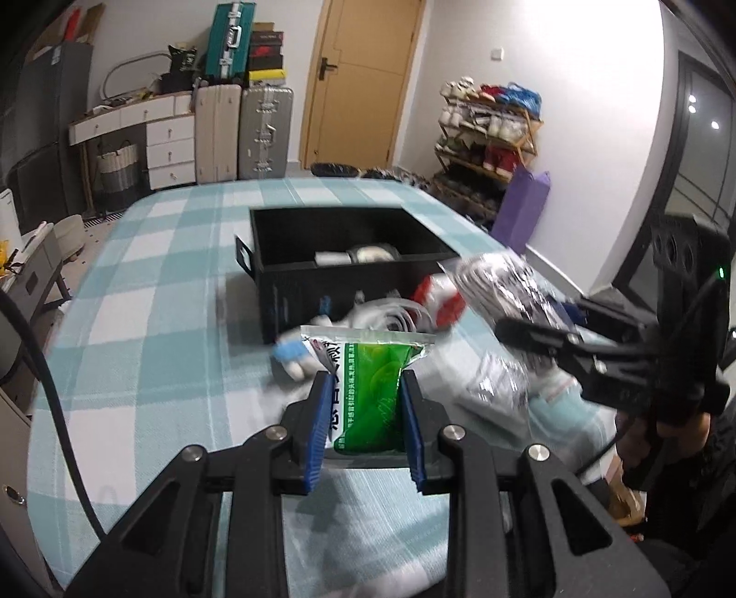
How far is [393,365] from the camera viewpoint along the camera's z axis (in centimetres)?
12.5

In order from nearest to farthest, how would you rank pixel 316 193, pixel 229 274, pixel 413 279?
1. pixel 413 279
2. pixel 229 274
3. pixel 316 193

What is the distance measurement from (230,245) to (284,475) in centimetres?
33.6

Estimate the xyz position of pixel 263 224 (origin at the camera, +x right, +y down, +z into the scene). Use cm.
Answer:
(-10.7, -7.7, 27.2)

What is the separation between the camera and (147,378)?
0.548 feet

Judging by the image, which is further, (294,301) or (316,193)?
(316,193)

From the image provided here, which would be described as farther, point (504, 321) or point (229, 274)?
point (229, 274)

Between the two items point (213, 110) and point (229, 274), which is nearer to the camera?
point (229, 274)

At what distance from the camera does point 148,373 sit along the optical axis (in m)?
0.171

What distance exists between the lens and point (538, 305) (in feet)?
0.542

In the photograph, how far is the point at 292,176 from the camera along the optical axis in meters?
2.071

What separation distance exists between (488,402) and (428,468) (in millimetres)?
162

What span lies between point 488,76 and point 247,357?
88.10 inches

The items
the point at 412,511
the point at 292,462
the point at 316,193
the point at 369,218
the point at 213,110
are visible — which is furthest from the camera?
the point at 213,110

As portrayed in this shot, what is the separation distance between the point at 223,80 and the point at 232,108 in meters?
0.231

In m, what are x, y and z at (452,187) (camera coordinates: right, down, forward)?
(0.562, -0.745, 1.736)

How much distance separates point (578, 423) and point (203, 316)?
374mm

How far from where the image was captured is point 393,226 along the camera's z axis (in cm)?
33.5

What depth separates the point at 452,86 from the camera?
143.8 cm

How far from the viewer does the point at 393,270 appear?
22.6 cm

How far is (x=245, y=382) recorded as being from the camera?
19.1 centimetres

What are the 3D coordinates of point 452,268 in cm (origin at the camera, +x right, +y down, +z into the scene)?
(5.8, -2.1, 18.9)

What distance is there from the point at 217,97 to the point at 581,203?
2222 millimetres
